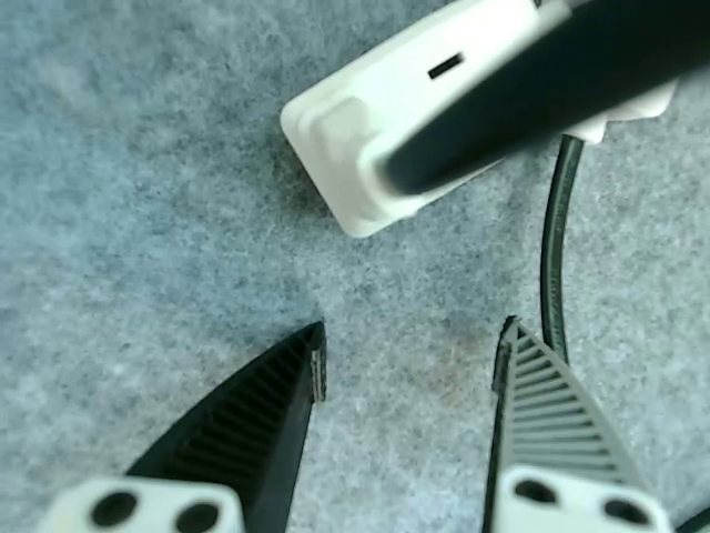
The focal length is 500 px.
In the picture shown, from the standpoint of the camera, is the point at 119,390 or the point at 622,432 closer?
the point at 119,390

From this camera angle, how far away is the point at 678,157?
0.13m

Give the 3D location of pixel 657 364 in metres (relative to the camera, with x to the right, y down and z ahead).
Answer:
(0.087, 0.028, 0.145)

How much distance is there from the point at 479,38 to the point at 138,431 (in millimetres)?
110

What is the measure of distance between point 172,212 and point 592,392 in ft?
0.40

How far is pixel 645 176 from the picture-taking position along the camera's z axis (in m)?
0.13

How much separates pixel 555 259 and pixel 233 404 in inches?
3.23

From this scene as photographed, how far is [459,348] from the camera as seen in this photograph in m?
0.13

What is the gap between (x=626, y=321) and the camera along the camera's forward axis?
0.458 feet

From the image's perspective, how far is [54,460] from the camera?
0.11m

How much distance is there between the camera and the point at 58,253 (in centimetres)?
10.4

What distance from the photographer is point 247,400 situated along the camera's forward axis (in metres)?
0.10

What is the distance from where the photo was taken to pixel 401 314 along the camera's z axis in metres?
0.12

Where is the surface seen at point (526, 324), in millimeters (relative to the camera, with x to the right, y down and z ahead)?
(45, 15, 132)

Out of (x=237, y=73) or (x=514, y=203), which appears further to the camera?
(x=514, y=203)

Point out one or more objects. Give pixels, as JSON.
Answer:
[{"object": "black cable", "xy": [557, 222]}]

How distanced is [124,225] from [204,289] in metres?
0.02
